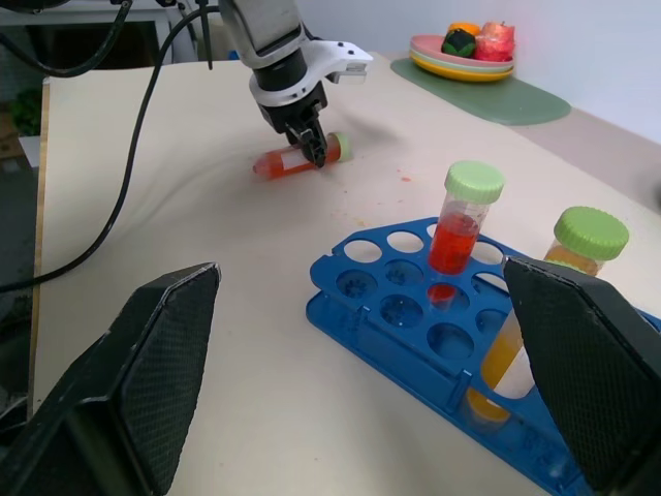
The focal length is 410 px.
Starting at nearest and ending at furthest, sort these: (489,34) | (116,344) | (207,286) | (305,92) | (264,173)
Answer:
(116,344) → (207,286) → (305,92) → (264,173) → (489,34)

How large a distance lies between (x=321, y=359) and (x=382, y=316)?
5.4 cm

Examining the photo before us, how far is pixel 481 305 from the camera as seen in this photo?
268 mm

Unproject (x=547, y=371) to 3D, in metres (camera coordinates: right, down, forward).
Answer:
(0.042, 0.024, 0.080)

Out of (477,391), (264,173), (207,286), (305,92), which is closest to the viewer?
(207,286)

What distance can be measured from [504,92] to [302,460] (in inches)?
27.44

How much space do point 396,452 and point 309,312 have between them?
0.360 feet

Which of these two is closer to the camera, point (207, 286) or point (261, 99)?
point (207, 286)

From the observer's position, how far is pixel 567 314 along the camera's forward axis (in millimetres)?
75

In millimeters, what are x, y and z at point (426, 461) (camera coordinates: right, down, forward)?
(54, 121, 232)

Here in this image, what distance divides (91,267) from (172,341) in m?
0.29

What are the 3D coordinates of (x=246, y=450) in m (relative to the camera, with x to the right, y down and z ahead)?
(-0.047, 0.113, 0.227)

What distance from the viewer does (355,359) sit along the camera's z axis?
0.28m

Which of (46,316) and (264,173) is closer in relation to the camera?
(46,316)

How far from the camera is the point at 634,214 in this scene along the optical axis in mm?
447

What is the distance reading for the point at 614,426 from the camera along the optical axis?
6.4 centimetres

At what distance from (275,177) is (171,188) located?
0.11m

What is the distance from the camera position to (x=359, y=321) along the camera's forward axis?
25.9 centimetres

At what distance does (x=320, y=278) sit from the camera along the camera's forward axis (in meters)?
0.27

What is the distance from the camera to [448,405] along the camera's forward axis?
0.808ft

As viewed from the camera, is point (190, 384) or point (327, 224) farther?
point (327, 224)

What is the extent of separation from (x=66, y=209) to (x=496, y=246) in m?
0.38

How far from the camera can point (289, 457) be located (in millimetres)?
226
